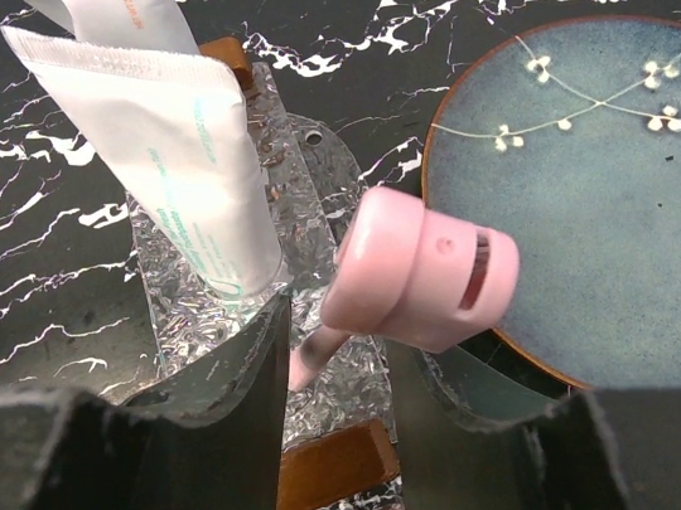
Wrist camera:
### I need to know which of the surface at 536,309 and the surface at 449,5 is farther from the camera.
surface at 449,5

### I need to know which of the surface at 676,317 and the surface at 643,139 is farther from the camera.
surface at 643,139

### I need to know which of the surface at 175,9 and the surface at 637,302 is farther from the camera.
surface at 637,302

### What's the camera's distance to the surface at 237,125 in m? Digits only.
0.104

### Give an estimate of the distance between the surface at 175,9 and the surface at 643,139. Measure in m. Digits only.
0.251

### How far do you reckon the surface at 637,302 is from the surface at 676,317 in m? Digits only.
0.018

